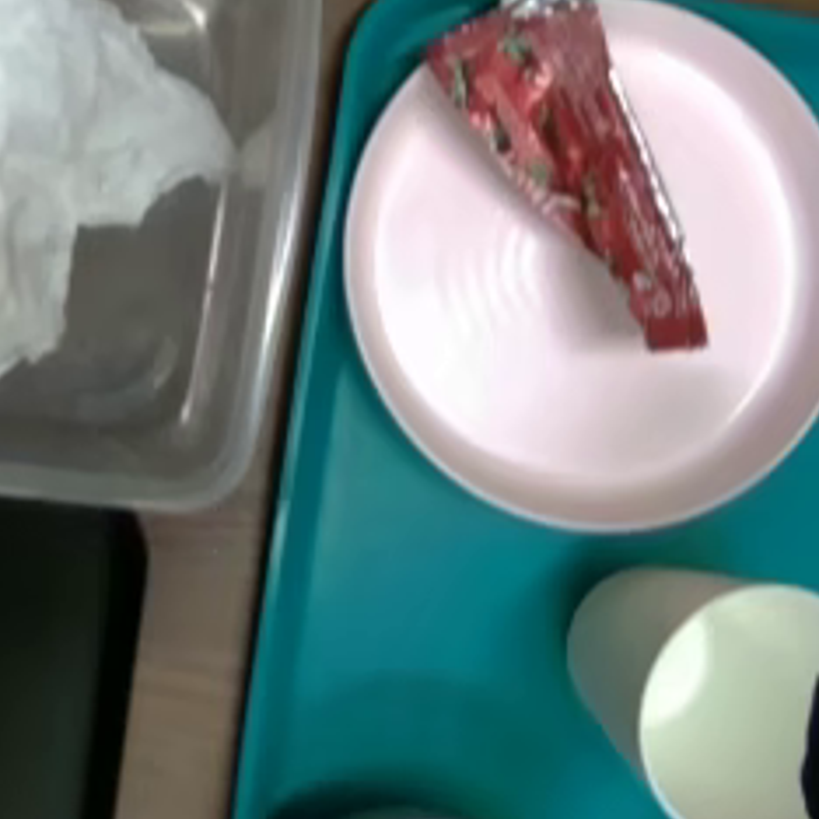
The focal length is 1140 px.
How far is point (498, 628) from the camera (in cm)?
40.1
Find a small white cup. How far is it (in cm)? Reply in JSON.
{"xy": [705, 652], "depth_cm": 32.4}
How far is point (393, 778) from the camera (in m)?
0.395
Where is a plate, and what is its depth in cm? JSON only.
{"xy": [603, 432], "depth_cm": 40.5}
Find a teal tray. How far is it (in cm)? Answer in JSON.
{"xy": [418, 715], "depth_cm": 39.6}
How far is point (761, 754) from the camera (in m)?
0.326
